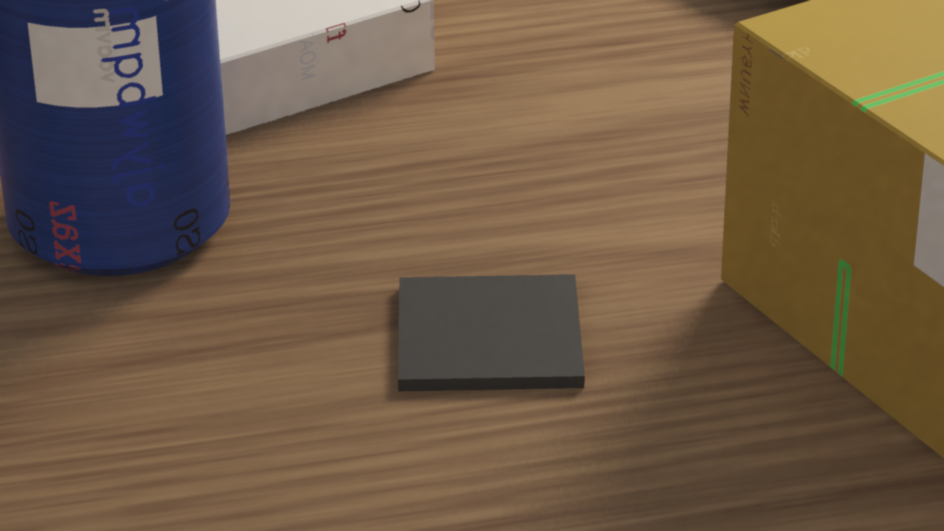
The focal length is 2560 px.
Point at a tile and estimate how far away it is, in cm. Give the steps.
Location: (489, 333)
Endpoints: (398, 334), (579, 331)
Size in pixels = √((579 - 398)² + (334 - 331)²) = 181 px
Real size ≈ 4.7 cm
Distance from the camera = focal length · real size / size in pixels = 2560 · 4.7 / 181 = 66.5 cm
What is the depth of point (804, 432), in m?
0.635
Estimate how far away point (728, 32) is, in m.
0.813
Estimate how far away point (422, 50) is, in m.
0.787
